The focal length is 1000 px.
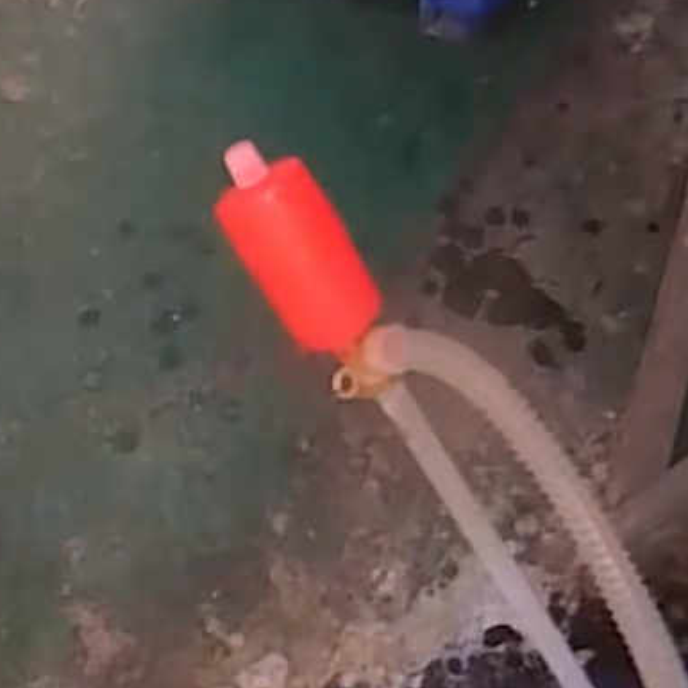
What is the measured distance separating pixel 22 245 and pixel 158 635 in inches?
17.69

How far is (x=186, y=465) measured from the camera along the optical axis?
1.054m

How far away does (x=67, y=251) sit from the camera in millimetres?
1125

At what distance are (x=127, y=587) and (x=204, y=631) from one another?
91mm

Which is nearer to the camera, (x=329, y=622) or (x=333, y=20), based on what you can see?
(x=329, y=622)

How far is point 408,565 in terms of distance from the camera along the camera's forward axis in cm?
101.6

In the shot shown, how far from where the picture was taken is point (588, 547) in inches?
16.71

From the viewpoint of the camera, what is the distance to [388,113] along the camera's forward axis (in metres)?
1.180

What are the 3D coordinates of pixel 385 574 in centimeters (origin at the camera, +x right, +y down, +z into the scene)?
(4.2, 23.5, 101.5)

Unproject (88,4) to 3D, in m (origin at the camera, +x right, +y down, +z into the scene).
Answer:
(-0.307, -0.408, 1.229)

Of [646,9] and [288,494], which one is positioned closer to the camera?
[288,494]

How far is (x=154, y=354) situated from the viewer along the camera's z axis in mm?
1094

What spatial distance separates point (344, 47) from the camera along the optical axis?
1210 millimetres

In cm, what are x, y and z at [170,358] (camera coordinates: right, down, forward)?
(-18.7, 1.6, 109.1)

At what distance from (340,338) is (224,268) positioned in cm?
66.0

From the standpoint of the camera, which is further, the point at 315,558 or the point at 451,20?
the point at 451,20

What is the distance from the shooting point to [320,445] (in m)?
1.046

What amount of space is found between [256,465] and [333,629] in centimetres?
18.5

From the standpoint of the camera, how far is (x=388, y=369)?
1.556 ft

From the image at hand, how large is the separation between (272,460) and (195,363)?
13.7 centimetres

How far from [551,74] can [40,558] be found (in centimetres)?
79.0
